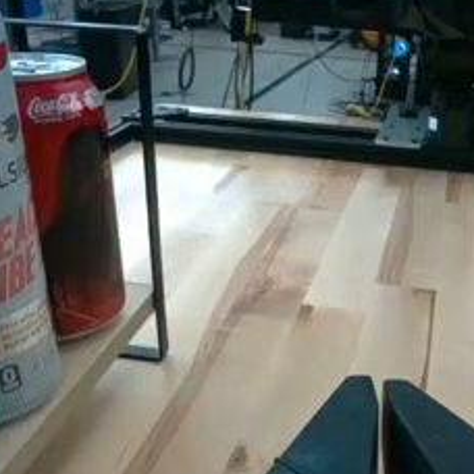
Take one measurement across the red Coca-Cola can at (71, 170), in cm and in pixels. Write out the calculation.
Real size ≈ 12.2 cm
Edge pixels: (53, 55), (97, 326)
Apparent size = sqrt((97 - 53)^2 + (326 - 55)^2) = 275 px
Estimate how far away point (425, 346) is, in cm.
41.7
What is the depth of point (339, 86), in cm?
427.0
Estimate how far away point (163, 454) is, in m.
0.323
